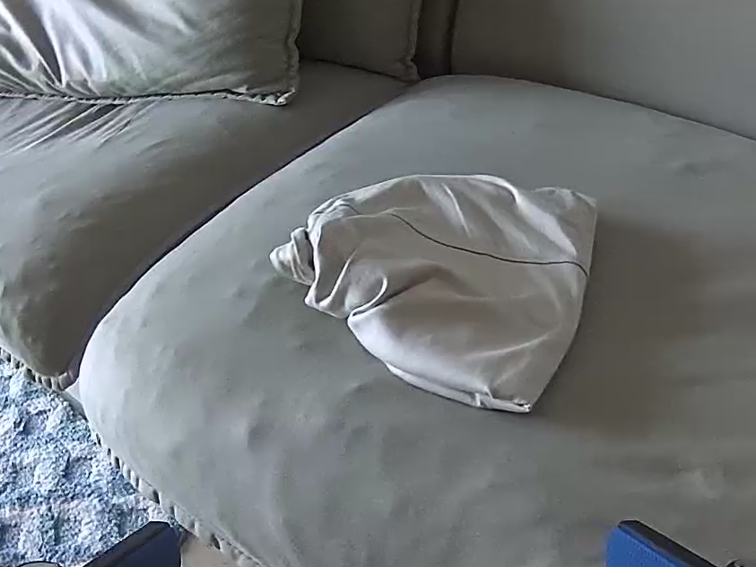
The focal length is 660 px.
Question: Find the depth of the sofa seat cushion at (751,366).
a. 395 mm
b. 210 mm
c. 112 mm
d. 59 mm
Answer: a. 395 mm

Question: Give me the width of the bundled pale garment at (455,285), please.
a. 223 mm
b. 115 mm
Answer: a. 223 mm

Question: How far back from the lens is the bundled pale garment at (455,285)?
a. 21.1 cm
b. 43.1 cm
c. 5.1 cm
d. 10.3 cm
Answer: b. 43.1 cm

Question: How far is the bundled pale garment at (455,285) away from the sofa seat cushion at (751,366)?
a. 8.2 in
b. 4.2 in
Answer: a. 8.2 in

